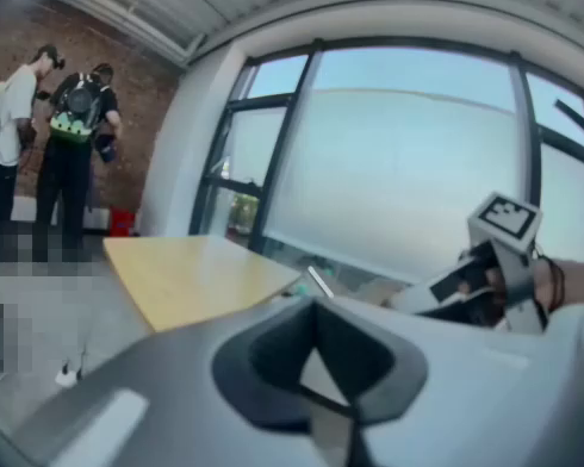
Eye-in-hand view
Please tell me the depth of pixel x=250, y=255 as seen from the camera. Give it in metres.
0.918 metres
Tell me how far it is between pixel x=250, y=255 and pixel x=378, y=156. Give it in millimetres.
987 millimetres
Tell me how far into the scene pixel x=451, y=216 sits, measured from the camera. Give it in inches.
32.4 inches
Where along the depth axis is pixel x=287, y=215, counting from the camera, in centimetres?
136.0 centimetres
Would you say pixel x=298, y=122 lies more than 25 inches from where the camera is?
Yep
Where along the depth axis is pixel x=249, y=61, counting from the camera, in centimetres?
156.9 centimetres
